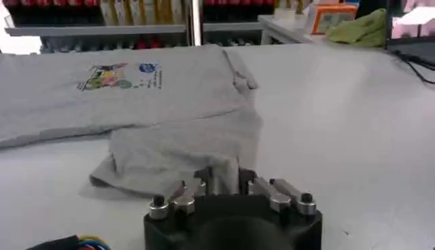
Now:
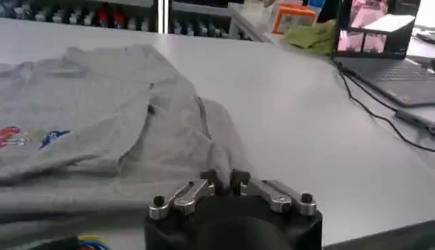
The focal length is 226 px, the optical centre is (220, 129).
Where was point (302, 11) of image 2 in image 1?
[342, 8]
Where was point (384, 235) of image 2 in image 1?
out of view
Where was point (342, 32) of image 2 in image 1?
[393, 20]
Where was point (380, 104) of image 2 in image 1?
out of view
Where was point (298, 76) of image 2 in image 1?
[356, 67]
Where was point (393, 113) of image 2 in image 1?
out of view
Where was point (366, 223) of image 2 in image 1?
out of view
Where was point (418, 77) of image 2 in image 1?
out of view
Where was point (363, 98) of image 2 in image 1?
out of view
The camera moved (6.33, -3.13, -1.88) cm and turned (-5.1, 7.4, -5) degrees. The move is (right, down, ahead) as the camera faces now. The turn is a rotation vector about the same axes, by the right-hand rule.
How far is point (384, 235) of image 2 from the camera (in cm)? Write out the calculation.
Match in image 1: out of view, so can't triangulate
Depth by eye: about 24.8 cm
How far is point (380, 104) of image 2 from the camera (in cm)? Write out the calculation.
Match in image 1: out of view, so can't triangulate
Depth by eye: about 49.6 cm
